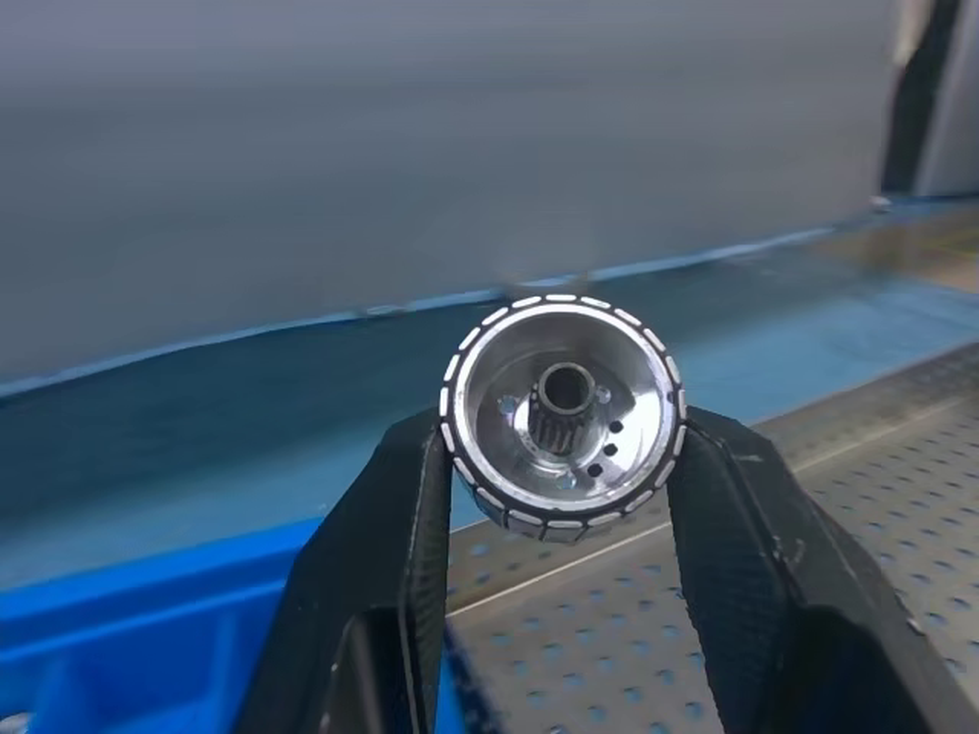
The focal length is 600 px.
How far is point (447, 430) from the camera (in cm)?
9.1
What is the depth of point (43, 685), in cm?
19.0
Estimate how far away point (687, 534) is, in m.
0.086
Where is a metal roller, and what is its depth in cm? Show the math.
Location: (562, 409)
Edges: (495, 312), (629, 513)
Apparent size = sqrt((629 - 495)^2 + (513 - 312)^2) = 242 px
Physical size ≈ 3.8 cm
Depth = focal length * physical size / apparent size = 600 * 3.8 / 242 = 9.4 cm
